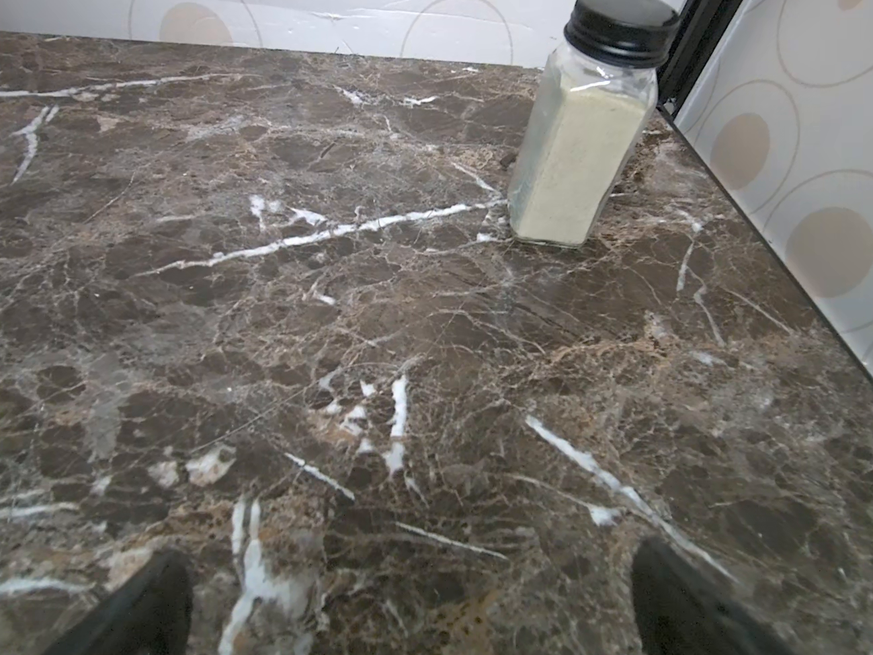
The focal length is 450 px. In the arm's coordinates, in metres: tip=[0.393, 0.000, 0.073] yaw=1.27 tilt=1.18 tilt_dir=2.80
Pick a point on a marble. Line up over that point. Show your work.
Marble: at (198, 321)
Where the gripper would land: (389, 621)
Error right in the image ~ -0.089 m
Error up in the image ~ 0.101 m
Image right, in the arm's axes = (cos(yaw), sin(yaw)) = (cos(1.27), sin(1.27)) = (0.296, 0.955)
Image up, in the arm's axes = (-sin(yaw), cos(yaw)) = (-0.955, 0.296)
Move = error right * image right + error up * image up = -0.089 * (0.296, 0.955) + 0.101 * (-0.955, 0.296) = (-0.123, -0.055) m
New position = tip + move = (0.393, 0.000) + (-0.123, -0.055) = (0.270, -0.055) m
Distance to move = sqrt((-0.123)**2 + (-0.055)**2) = 0.135 m
Already lined up (within 0.02 m)? 0.135 >= 0.02, so no
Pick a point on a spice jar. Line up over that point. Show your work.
Spice jar: at (597, 93)
Where the gripper would land: (389, 621)
Error right in the image ~ 0.073 m
Error up in the image ~ 0.163 m
Image right, in the arm's axes = (cos(yaw), sin(yaw)) = (cos(1.27), sin(1.27)) = (0.296, 0.955)
Image up, in the arm's axes = (-sin(yaw), cos(yaw)) = (-0.955, 0.296)
Move = error right * image right + error up * image up = 0.073 * (0.296, 0.955) + 0.163 * (-0.955, 0.296) = (-0.134, 0.118) m
New position = tip + move = (0.393, 0.000) + (-0.134, 0.118) = (0.259, 0.118) m
Distance to move = sqrt((-0.134)**2 + 0.118**2) = 0.179 m
Already lined up (within 0.02 m)? 0.179 >= 0.02, so no
